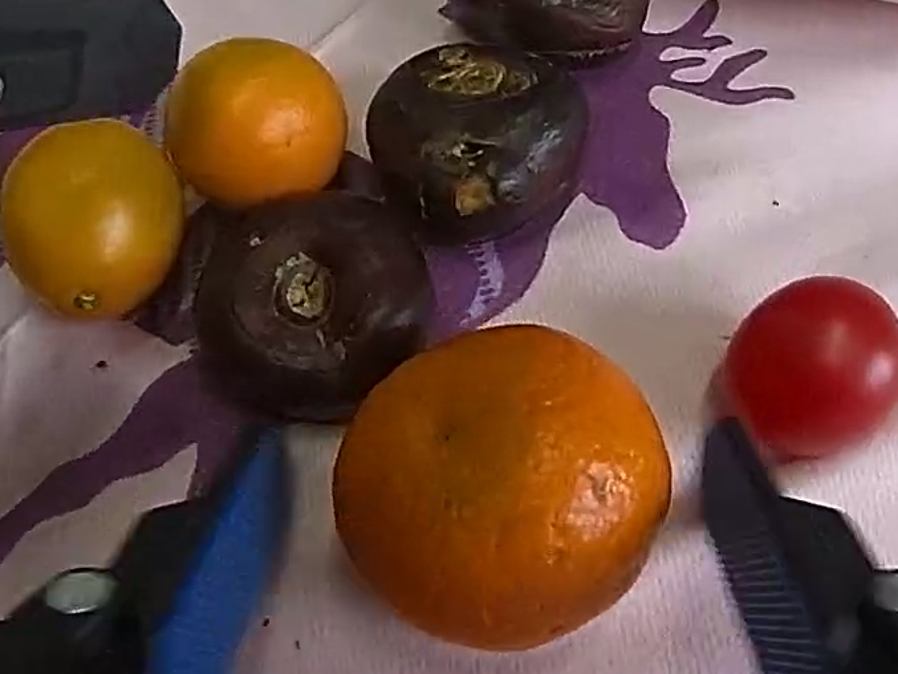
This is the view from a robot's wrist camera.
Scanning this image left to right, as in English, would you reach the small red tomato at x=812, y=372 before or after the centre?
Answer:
after
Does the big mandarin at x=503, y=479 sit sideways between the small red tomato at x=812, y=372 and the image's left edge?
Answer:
yes
